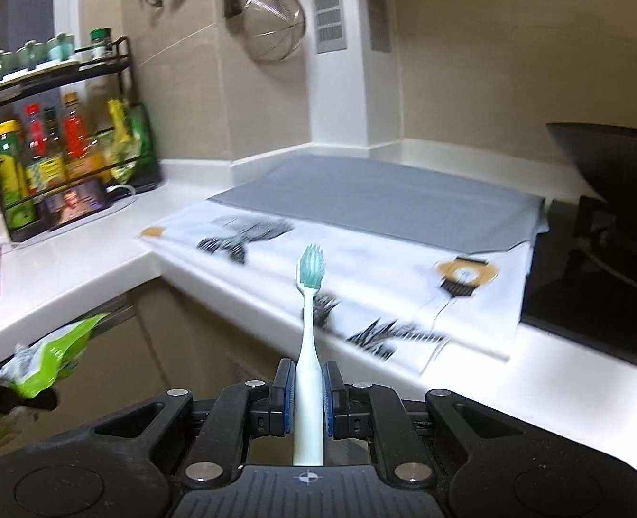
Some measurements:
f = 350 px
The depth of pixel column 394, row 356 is 217 millimetres.
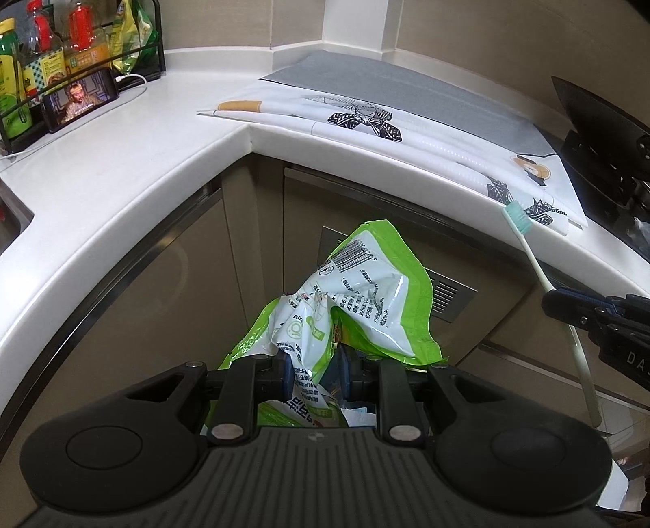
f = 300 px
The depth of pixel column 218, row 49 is 460 millimetres.
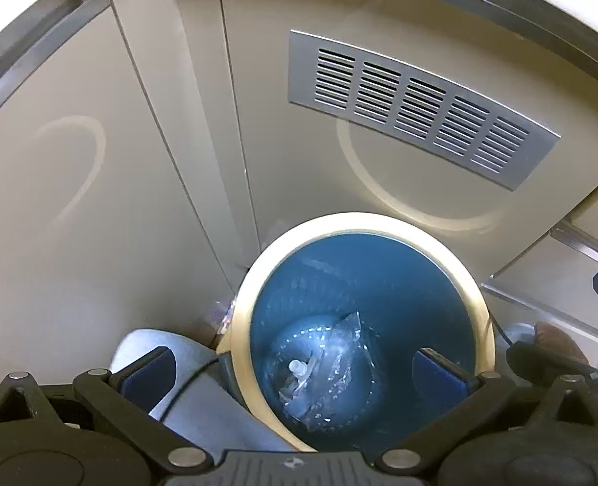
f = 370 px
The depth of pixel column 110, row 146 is 267 millimetres.
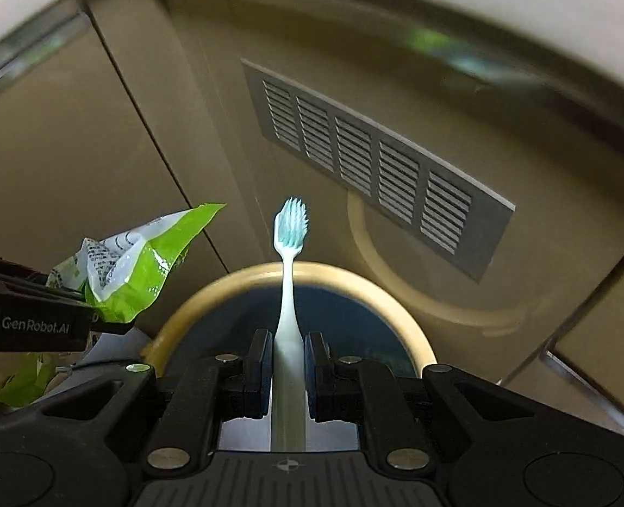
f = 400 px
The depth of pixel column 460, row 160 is 201 millimetres.
